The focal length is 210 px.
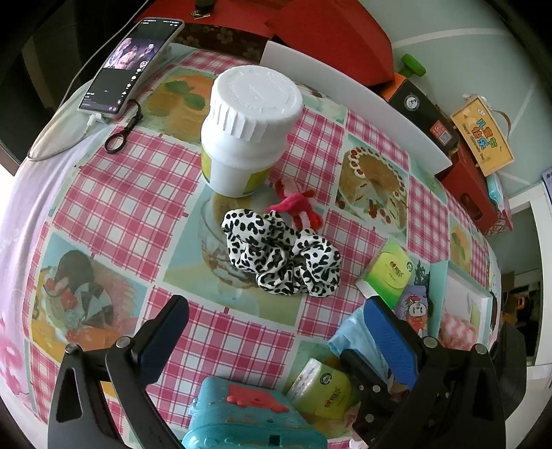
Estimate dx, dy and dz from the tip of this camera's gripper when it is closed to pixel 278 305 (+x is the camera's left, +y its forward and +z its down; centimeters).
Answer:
(-0.3, 3.8, 2.1)

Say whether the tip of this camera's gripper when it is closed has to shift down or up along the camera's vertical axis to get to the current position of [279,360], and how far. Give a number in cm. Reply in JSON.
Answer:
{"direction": "down", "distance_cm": 6.8}

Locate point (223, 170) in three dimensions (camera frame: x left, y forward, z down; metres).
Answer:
(0.034, 0.130, -0.043)

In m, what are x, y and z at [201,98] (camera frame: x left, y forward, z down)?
(0.083, 0.192, -0.156)

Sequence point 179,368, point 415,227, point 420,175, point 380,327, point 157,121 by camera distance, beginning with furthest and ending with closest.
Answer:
point 420,175 → point 415,227 → point 157,121 → point 179,368 → point 380,327

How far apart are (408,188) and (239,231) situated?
0.846ft

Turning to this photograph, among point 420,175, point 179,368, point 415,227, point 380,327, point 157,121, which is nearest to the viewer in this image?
point 380,327

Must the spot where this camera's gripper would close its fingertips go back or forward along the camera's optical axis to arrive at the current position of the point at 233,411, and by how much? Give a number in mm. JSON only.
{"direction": "back", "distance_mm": 43}

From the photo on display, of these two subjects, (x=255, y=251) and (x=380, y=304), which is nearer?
(x=380, y=304)

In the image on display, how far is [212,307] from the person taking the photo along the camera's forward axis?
0.502 ft

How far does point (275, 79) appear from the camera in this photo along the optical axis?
0.314 feet

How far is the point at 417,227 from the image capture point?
9.75 inches

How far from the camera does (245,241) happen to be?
0.454 ft

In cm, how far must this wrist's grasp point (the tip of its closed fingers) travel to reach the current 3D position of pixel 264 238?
3.6

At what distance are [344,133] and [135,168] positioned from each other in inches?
9.59

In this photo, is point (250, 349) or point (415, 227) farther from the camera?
point (415, 227)

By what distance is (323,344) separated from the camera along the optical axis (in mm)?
170

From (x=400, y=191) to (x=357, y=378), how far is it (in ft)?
0.784

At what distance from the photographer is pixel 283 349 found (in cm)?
16.0

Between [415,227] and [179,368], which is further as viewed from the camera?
[415,227]

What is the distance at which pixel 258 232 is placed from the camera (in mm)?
137

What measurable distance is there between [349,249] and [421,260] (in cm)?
12.6

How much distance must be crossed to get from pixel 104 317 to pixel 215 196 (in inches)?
5.63

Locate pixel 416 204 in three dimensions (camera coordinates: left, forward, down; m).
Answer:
(-0.209, 0.259, -0.049)

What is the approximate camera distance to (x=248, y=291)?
0.541 feet

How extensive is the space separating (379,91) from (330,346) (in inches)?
14.77

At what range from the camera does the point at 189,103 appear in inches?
7.34
